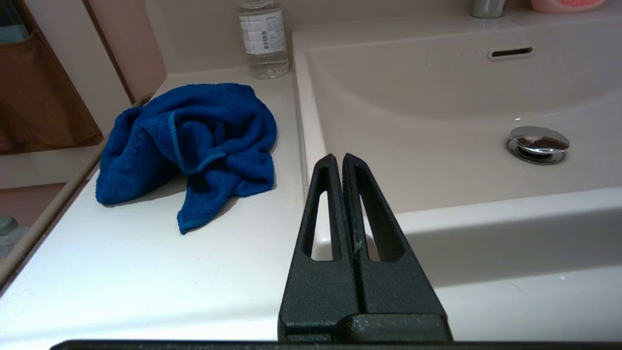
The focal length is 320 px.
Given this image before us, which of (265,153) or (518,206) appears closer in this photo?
(518,206)

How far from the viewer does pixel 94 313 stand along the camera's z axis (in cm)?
19.6

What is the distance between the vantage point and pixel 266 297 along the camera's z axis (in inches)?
7.65

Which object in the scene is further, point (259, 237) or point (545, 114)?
point (545, 114)

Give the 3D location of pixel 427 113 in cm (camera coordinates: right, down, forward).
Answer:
(17.2, -9.7, 46.8)

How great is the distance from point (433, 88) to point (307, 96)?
0.793ft

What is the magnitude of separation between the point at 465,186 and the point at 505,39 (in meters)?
0.24

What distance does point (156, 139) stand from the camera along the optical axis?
0.729 feet

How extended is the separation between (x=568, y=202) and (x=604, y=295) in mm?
90

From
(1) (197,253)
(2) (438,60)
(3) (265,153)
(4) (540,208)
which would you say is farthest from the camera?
(2) (438,60)

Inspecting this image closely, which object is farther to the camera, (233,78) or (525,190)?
(233,78)

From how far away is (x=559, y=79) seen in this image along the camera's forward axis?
46.1cm

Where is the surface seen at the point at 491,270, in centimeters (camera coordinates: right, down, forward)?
(11.2, 5.7, 19.7)

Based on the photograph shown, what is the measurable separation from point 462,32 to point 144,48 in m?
0.49

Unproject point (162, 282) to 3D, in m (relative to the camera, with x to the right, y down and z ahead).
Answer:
(-0.099, 0.069, 0.209)

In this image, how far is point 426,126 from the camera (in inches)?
18.28

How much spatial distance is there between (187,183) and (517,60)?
47.4 cm

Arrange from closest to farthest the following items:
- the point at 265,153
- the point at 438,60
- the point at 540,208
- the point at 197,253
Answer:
the point at 540,208 → the point at 197,253 → the point at 265,153 → the point at 438,60

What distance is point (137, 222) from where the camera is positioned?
0.830ft

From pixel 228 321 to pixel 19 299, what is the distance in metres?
0.15

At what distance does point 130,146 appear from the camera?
0.768ft

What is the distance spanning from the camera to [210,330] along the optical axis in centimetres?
18.1

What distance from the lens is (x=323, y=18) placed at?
51.1 centimetres
